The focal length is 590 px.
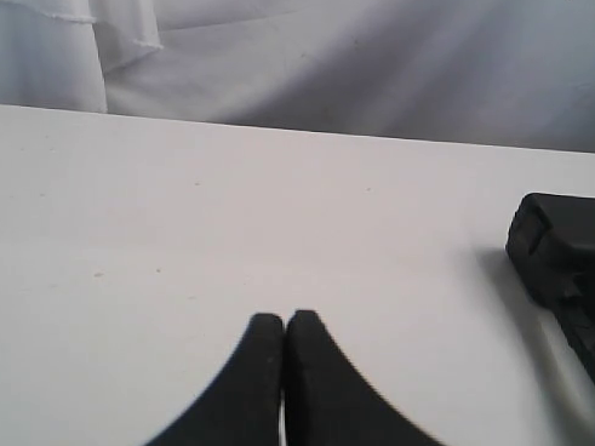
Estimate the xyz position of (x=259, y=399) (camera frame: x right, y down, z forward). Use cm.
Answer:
(-0.5, 2.4, 8.2)

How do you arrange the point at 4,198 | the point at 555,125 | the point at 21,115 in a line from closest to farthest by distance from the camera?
the point at 4,198
the point at 21,115
the point at 555,125

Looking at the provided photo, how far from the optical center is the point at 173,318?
1.314ft

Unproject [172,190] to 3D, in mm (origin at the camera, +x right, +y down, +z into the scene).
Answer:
(-115, -30, 545)

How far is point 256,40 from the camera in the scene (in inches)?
34.23

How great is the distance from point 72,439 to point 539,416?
0.868 ft

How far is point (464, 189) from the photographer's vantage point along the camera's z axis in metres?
0.595

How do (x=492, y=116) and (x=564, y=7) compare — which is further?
(x=492, y=116)

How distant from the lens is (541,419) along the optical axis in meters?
0.356

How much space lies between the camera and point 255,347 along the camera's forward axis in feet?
0.323

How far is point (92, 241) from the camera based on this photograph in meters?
0.468

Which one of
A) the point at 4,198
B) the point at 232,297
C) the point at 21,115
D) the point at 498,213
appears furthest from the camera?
the point at 21,115

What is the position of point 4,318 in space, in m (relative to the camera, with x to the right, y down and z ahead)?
(-0.192, 0.062, 0.388)

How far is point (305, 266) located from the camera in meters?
0.464

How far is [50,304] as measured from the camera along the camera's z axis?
40.2cm

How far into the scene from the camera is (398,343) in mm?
399

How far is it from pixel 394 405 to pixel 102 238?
0.262 metres

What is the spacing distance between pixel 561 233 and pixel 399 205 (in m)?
0.162

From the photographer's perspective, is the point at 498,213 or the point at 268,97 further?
the point at 268,97

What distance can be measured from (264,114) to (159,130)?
283 mm

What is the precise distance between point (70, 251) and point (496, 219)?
367 millimetres

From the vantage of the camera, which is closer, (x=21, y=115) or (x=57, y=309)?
(x=57, y=309)

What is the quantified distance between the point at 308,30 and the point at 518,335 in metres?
0.579
